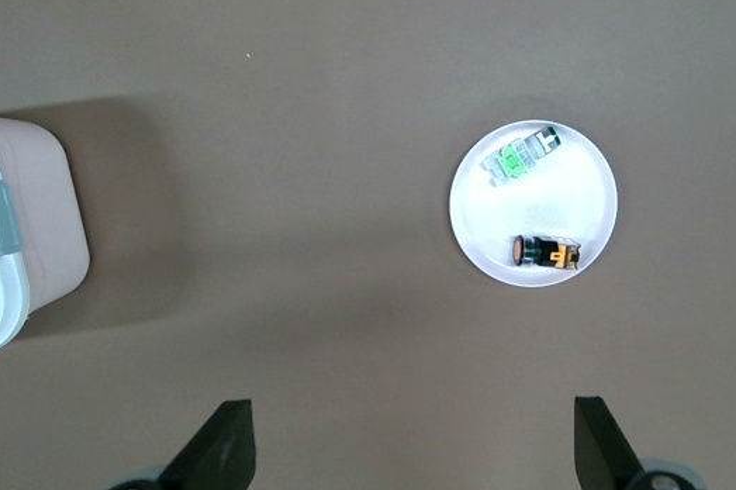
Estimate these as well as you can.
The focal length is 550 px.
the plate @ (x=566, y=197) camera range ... 0.61 meters.
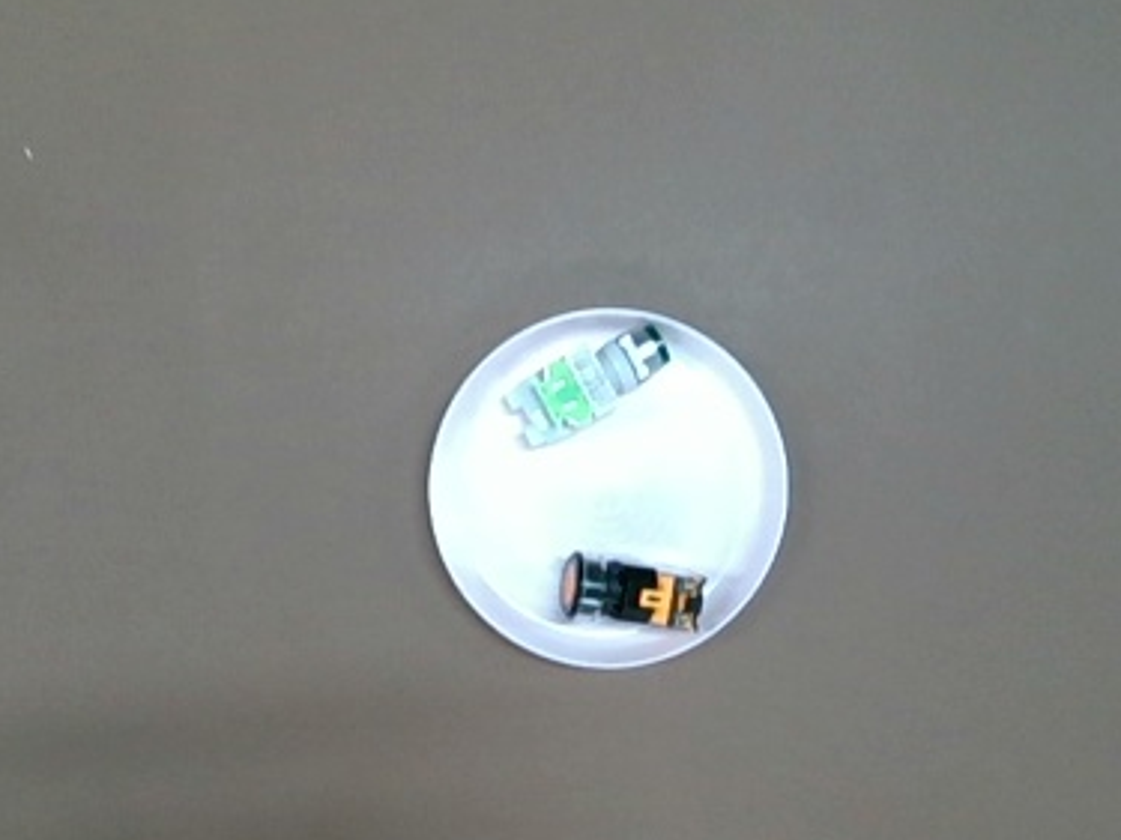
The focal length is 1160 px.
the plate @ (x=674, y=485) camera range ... 0.61 meters.
